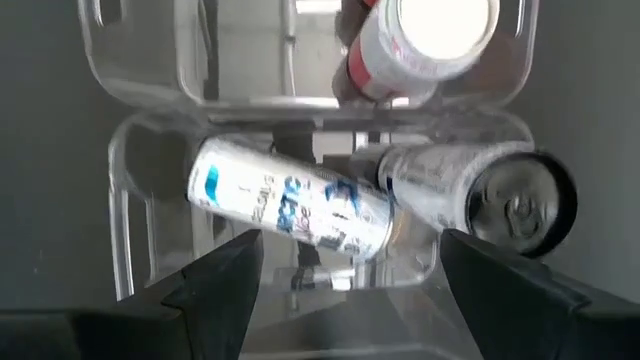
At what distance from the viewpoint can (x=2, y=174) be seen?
0.276 metres

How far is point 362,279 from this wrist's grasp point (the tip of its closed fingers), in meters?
0.220

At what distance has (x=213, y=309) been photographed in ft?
0.227

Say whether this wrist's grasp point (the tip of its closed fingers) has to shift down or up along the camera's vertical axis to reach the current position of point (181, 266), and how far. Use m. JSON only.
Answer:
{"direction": "down", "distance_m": 0.060}

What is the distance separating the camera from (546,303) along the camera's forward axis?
6.3 cm

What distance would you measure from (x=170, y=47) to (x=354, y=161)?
0.189 m

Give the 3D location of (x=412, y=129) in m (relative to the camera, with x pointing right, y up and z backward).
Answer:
(0.085, 0.048, -0.300)

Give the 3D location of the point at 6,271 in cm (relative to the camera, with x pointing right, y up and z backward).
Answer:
(-27.8, -7.9, -28.4)

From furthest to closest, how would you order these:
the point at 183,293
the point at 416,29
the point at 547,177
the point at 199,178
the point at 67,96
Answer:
the point at 67,96 > the point at 199,178 > the point at 416,29 > the point at 547,177 > the point at 183,293

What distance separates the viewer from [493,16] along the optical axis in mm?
168

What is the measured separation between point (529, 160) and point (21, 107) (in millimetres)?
374

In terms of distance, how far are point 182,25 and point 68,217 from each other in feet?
0.644

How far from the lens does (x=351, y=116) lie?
0.295 m

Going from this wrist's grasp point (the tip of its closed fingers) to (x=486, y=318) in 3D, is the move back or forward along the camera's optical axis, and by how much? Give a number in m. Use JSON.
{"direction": "back", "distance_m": 0.028}

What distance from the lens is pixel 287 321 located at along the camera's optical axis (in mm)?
312

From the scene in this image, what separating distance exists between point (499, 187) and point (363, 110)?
16.9cm

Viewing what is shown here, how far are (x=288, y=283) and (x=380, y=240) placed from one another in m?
0.109

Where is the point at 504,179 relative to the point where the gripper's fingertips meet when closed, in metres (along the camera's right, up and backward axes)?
(0.072, 0.020, -0.036)

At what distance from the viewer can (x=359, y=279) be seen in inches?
12.31

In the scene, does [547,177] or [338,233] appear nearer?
[547,177]

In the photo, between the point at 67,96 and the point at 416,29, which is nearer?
the point at 416,29

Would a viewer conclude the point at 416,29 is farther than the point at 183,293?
Yes

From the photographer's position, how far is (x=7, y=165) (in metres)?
0.275

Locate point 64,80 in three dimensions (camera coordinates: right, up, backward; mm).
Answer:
(-218, 86, -272)

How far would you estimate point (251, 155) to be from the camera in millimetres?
244

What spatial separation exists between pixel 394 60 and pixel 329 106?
12.3 cm

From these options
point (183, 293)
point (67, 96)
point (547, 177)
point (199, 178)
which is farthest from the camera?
point (67, 96)
